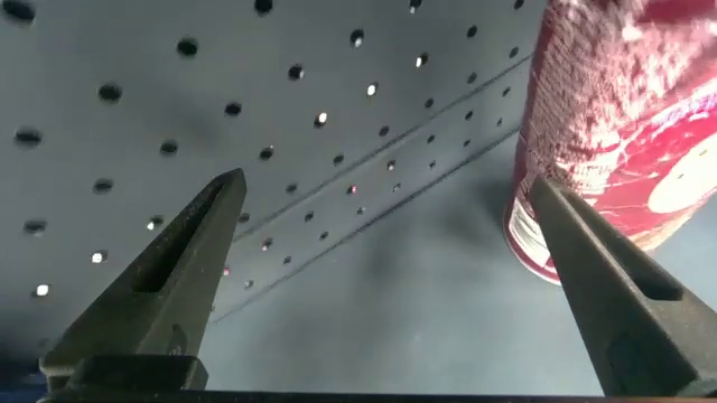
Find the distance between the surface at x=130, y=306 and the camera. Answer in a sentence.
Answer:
The camera is separated from the surface at x=130, y=306 by 7.4 cm.
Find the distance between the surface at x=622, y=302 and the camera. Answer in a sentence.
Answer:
The camera is separated from the surface at x=622, y=302 by 8.0 cm.
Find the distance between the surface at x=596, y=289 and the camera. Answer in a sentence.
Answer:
The camera is separated from the surface at x=596, y=289 by 9.0 cm.
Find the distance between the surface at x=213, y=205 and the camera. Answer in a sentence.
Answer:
The camera is separated from the surface at x=213, y=205 by 10.3 cm.
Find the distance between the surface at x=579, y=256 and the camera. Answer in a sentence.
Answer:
The camera is separated from the surface at x=579, y=256 by 9.7 cm.
